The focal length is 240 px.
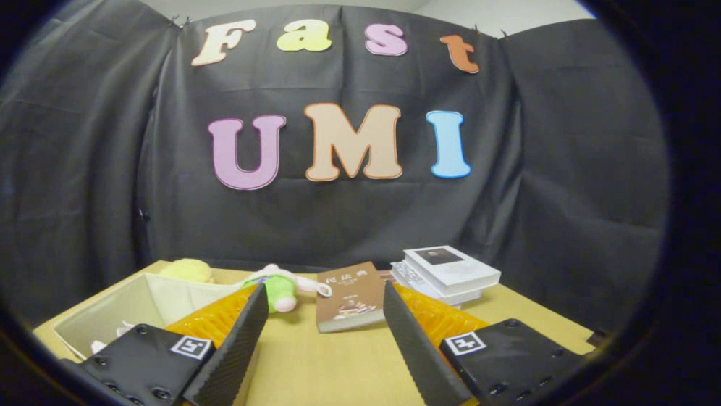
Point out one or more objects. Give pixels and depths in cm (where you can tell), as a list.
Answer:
- brown book (350, 296): 50.5 cm
- wooden table (324, 375)
- box (136, 307)
- stuffed toy (281, 288): 44.8 cm

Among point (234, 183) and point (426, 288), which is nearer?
point (426, 288)

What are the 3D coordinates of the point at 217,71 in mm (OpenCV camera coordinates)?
(-581, -640, 716)

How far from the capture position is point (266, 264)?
0.864 metres

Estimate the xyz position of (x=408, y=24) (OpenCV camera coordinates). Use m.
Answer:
(0.278, -0.976, 0.811)

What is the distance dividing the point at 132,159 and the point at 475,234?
5.157 ft

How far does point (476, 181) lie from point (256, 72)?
1.046 metres

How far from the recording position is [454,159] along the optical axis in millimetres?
923

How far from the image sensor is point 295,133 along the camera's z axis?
32.26 inches

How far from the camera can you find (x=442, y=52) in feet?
2.804

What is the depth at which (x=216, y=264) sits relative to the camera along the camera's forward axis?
824mm

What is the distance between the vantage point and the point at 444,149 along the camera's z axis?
2.995 ft

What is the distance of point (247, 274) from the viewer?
26.53 inches

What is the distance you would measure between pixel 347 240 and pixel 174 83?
1110 millimetres

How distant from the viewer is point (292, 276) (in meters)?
0.515

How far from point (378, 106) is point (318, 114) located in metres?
0.238

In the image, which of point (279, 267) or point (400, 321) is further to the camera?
point (279, 267)

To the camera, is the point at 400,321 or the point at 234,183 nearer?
the point at 400,321
